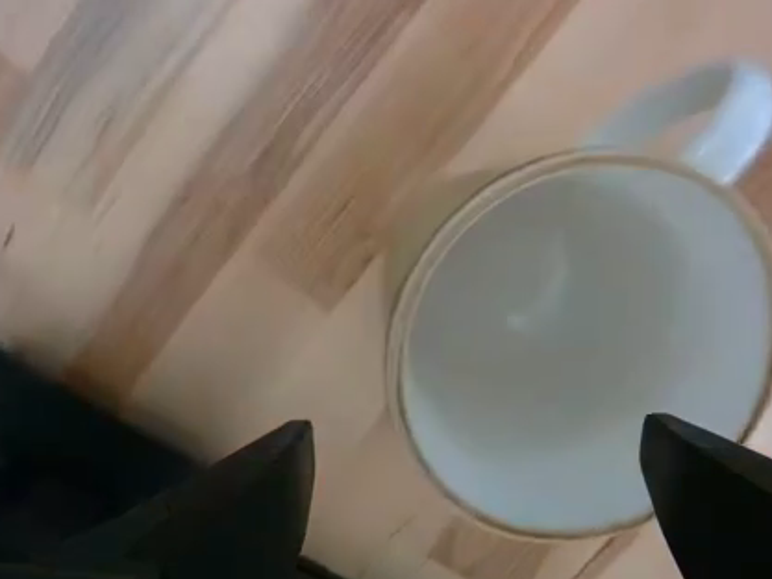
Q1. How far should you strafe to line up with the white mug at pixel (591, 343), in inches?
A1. Right 2.5 in.

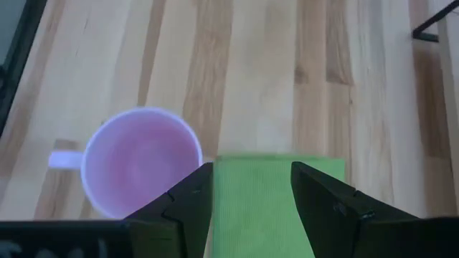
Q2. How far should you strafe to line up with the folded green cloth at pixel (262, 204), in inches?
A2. Right 0.9 in.

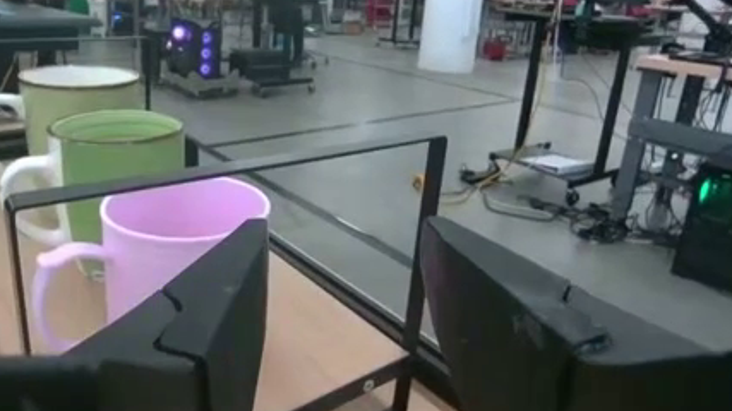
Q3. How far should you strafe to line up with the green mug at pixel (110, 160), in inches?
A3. Left 4.7 in.

